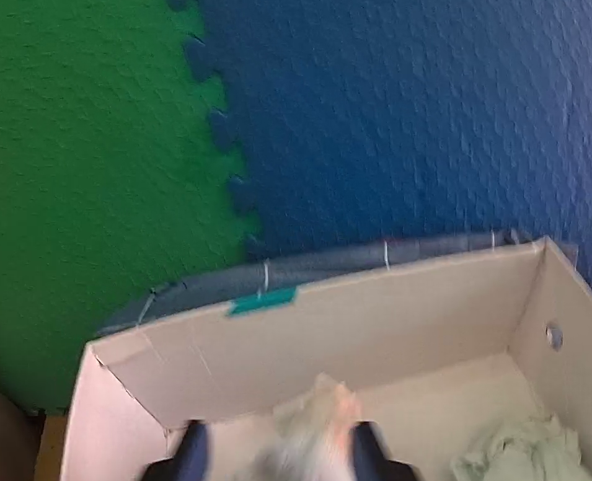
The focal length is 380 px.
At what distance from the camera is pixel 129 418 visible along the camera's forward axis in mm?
211

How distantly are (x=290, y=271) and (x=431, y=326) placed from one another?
198 mm

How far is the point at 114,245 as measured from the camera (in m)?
0.41

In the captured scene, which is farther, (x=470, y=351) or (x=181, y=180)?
(x=181, y=180)

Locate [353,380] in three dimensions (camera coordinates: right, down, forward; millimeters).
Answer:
(42, 100, 259)

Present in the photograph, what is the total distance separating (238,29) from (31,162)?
25.4 centimetres

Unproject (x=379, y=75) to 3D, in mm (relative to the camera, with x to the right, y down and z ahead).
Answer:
(77, -155, 325)

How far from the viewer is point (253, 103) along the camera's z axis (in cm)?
34.0

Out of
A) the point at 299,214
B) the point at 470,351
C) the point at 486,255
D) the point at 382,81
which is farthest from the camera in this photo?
the point at 299,214

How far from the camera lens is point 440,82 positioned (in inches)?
12.89

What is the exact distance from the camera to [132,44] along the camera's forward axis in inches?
11.31

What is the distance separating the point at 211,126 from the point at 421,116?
0.20m

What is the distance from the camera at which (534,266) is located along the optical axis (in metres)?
0.22

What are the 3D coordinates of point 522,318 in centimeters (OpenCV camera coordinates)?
(17.2, 5.0, 24.8)

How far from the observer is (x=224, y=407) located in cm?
25.3

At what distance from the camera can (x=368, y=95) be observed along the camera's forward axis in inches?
13.31

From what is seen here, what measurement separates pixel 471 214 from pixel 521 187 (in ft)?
0.24

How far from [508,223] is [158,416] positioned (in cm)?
42.9

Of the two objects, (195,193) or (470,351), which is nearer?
(470,351)

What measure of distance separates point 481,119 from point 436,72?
71 mm

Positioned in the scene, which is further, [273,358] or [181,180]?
[181,180]

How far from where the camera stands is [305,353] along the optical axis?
23.2 centimetres

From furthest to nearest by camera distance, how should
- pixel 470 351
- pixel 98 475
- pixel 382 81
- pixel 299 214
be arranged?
pixel 299 214 > pixel 382 81 > pixel 470 351 > pixel 98 475
